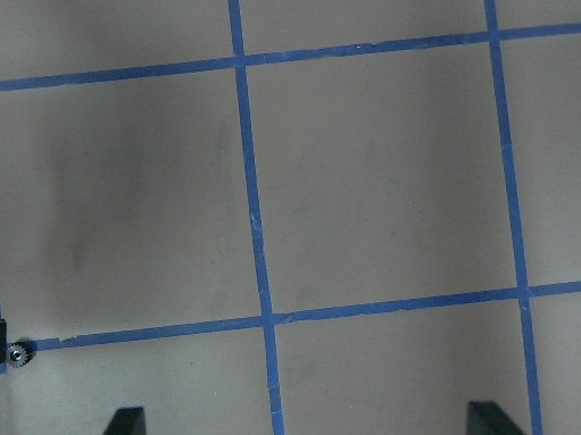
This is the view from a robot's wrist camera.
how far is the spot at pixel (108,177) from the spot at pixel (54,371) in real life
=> Around 18.4 cm, point to point.
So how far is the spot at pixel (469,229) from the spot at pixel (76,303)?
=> They're about 36.7 cm apart.
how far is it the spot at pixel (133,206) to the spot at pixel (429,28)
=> Straight line: 31.9 cm.
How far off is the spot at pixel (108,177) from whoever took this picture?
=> It's roughly 47.7 cm from the lens.
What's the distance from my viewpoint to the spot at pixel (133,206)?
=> It's roughly 47.8 cm from the lens.
